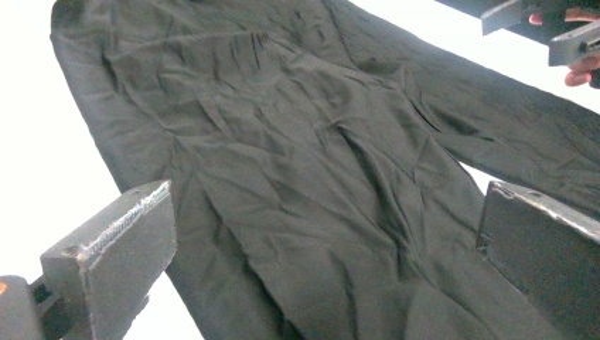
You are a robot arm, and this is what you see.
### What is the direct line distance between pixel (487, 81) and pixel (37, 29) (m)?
My estimate is 0.443 meters.

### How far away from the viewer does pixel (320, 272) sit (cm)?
It's roughly 16.0 centimeters from the lens.

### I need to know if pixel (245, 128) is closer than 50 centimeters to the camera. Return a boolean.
True

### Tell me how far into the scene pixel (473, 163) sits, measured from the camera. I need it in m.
The depth is 0.244 meters.

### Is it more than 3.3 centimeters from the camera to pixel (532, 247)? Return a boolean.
True

